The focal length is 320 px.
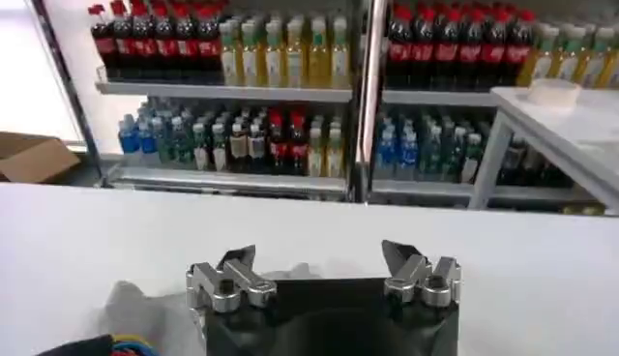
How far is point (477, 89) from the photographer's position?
3.342 feet

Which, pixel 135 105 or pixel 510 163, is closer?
pixel 510 163

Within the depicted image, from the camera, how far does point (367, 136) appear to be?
1.015 metres

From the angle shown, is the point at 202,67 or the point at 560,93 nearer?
the point at 560,93

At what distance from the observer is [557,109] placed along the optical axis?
2.328 feet

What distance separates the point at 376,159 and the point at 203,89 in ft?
2.086

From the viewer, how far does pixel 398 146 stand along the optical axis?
1138mm

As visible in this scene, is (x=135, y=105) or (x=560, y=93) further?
(x=135, y=105)

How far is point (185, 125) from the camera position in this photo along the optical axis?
3.875ft

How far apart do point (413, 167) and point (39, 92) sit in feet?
6.927

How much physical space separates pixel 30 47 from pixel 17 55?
0.332ft

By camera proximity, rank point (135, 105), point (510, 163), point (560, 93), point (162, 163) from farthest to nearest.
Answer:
point (135, 105)
point (162, 163)
point (510, 163)
point (560, 93)

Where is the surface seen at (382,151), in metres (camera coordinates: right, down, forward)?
(0.241, -0.113, 1.116)

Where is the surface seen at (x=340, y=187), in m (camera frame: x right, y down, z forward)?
(0.099, 0.012, 1.158)

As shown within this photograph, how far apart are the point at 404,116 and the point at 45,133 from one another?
214.0 centimetres

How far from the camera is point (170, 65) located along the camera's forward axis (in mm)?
1081

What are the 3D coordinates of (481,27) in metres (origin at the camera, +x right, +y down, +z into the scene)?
(0.506, -0.470, 0.955)

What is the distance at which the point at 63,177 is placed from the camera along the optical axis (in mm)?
1846

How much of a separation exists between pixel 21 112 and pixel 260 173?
174.9 centimetres

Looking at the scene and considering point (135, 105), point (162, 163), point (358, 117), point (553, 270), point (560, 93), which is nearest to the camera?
point (553, 270)

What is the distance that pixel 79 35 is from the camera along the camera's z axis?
163.6 centimetres

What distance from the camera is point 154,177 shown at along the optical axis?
46.66 inches

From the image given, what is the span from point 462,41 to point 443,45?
6.0cm
